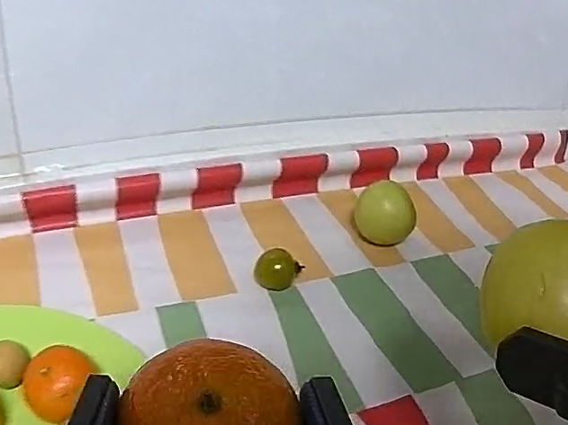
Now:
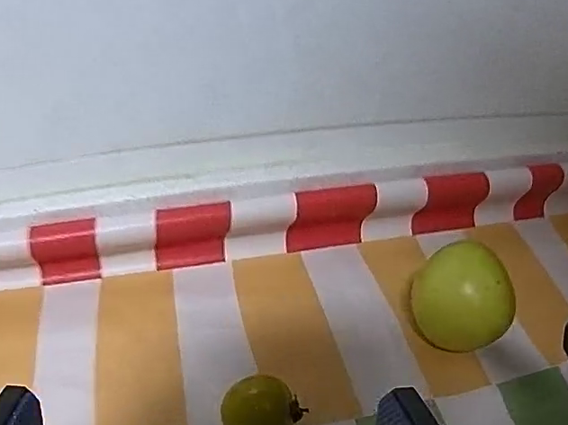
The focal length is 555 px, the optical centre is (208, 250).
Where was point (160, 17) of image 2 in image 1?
[204, 50]
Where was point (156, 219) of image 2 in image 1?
[197, 175]
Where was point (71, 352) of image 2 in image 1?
[149, 255]
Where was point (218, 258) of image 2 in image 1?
[230, 201]
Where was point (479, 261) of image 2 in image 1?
[393, 190]
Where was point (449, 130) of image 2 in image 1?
[373, 122]
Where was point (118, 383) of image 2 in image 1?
[184, 268]
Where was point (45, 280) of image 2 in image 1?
[119, 216]
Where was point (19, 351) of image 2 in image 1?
[113, 257]
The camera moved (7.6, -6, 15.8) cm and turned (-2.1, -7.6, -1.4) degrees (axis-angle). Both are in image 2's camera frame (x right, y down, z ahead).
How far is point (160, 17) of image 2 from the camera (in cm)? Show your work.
Match in image 1: (204, 50)
Lens distortion: too large to triangulate
Depth by eye: about 23.6 cm
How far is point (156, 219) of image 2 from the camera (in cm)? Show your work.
Match in image 1: (197, 175)
Lens distortion: small
With the camera's turn undone = (197, 175) rotated by (2.1, 7.6, 1.4) degrees = (273, 154)
Disparity in x = 273 - 156 = 117 px
Pixels from centre = 273 - 208 = 65 px
Depth = (focal length * move right - pixels from centre * move ahead) / disparity = (555 * 7.6 - 65 * 15.8) / 117 = (4218 - 1027) / 117 = 3191 / 117 = 27.3 cm
